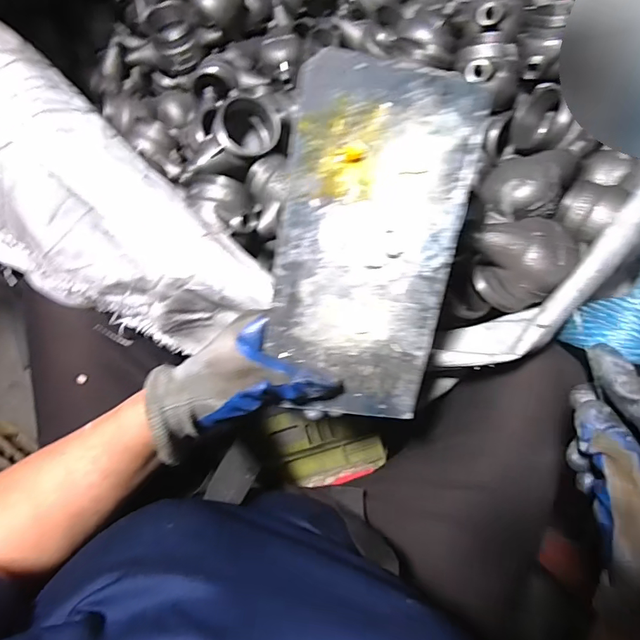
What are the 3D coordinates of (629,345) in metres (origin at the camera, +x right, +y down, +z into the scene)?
(0.274, 0.023, 0.386)

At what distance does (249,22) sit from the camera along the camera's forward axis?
31.63 inches

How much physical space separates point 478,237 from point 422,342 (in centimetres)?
15.7

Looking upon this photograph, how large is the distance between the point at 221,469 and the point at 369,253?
208mm

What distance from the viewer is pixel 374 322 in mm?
311

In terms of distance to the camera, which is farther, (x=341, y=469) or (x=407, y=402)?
(x=341, y=469)

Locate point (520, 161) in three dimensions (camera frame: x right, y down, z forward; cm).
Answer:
(23.8, -18.7, 51.6)

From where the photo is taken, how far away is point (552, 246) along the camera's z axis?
0.423 metres

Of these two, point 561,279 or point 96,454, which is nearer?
point 96,454

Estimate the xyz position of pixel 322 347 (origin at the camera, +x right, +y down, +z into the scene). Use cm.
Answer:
(0.2, 2.0, 31.3)

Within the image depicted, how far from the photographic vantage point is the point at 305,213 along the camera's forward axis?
28.4 cm

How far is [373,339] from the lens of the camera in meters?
0.314

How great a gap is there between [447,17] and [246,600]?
0.660m

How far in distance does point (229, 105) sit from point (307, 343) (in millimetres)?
362

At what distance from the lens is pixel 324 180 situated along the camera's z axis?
0.920ft

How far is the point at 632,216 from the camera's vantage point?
42.3 cm

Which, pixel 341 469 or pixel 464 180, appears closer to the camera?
pixel 464 180

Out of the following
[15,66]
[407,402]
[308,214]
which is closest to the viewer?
[308,214]

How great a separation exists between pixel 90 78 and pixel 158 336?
523mm

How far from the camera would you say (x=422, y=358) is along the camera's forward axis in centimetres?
32.3

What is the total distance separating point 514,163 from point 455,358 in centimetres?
27.3

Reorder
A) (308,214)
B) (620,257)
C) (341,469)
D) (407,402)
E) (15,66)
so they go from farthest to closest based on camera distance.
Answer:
(341,469) → (620,257) → (15,66) → (407,402) → (308,214)

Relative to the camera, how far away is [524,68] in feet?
1.851
